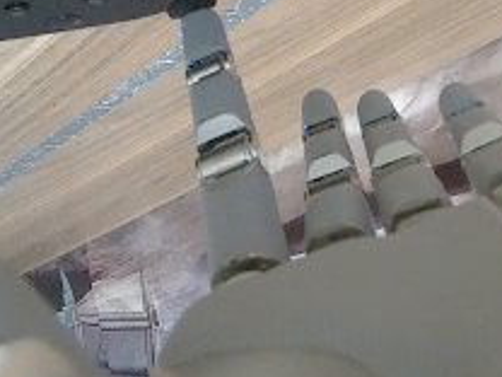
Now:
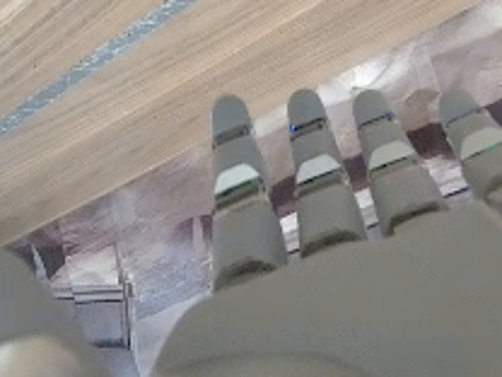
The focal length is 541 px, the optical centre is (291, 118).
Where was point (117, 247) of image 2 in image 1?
[143, 274]
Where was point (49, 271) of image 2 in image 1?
[76, 296]
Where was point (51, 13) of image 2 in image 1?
[69, 55]
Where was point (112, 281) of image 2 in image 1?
[137, 308]
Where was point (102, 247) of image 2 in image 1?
[128, 273]
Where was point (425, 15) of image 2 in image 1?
[455, 45]
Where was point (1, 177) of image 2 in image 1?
[27, 207]
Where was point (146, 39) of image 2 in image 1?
[165, 77]
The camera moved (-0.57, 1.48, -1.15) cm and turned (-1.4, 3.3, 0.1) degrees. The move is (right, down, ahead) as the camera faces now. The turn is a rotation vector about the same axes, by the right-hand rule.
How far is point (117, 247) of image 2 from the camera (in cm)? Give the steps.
In image 1: (143, 274)
Lens distortion: small, but non-square pixels can throw off triangulation
Depth by eye ≈ 71.3 cm
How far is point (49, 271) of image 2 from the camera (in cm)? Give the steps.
In image 1: (76, 296)
Lens distortion: small, but non-square pixels can throw off triangulation
Depth by eye ≈ 78.4 cm
